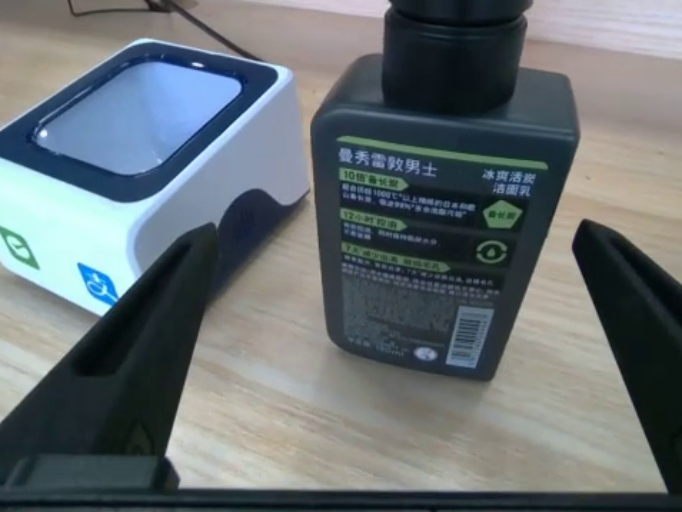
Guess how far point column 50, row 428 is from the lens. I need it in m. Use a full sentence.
Relative to the camera, point column 50, row 428 sits at a depth of 0.069 m.
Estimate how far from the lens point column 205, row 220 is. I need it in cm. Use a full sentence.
Point column 205, row 220 lies at roughly 17.2 cm from the camera.
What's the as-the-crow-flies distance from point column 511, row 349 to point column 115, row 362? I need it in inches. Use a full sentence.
Between point column 511, row 349 and point column 115, row 362, the distance is 5.5 in.
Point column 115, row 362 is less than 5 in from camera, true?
yes
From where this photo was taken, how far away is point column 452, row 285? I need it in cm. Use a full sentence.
Measured from the camera, point column 452, row 285 is 12.6 cm away.
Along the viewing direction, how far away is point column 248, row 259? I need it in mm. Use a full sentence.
Measured from the camera, point column 248, row 259 is 213 mm away.
